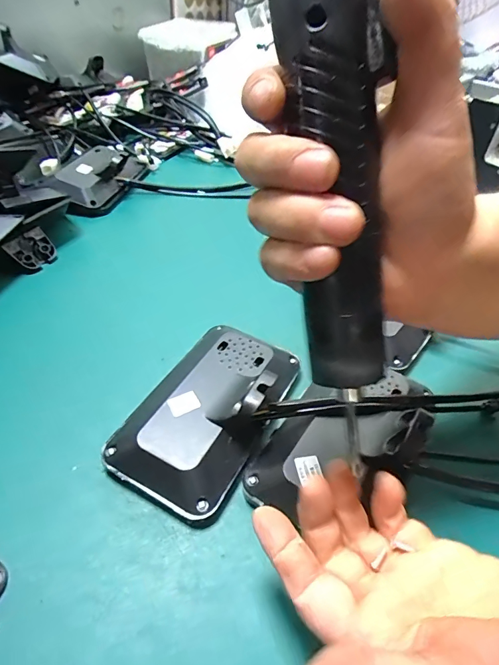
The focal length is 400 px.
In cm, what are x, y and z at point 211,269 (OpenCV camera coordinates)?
(-6.3, -10.4, 65.4)

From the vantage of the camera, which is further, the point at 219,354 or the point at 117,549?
the point at 219,354

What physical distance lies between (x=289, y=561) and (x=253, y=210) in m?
0.16

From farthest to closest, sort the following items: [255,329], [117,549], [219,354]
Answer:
1. [255,329]
2. [219,354]
3. [117,549]

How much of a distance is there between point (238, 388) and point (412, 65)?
21.6cm

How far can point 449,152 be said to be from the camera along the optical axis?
0.478ft

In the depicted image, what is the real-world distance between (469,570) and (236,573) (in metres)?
0.13

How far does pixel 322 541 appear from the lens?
19.5cm

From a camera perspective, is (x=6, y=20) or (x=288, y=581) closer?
(x=288, y=581)

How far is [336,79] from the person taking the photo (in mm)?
145

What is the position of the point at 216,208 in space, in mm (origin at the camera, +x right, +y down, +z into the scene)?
(-50, -188, 604)

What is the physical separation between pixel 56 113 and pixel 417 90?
81.9 centimetres

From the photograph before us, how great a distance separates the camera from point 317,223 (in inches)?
5.64

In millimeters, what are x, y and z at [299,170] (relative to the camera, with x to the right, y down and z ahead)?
(18, -58, 142)

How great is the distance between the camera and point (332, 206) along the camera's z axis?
14.1cm

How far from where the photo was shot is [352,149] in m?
0.15

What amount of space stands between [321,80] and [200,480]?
0.22m

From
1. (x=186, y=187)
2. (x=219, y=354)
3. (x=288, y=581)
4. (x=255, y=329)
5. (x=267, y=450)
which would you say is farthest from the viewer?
(x=255, y=329)

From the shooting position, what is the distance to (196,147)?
0.70 metres

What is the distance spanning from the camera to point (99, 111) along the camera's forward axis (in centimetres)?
73.0

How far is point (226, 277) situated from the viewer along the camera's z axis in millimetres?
671

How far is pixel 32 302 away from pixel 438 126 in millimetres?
445

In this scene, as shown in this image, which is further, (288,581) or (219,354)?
(219,354)
